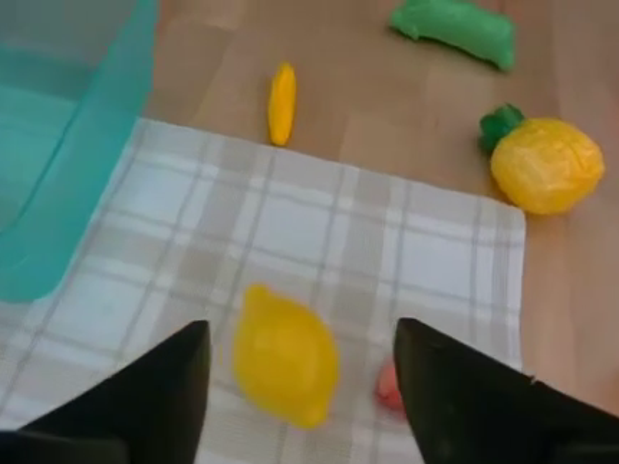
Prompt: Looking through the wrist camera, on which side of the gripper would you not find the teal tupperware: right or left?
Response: right

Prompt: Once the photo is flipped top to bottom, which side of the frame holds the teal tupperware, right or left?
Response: left

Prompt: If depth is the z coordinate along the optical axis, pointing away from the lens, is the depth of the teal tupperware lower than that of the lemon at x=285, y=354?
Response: no

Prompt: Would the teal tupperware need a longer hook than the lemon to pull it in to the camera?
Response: yes

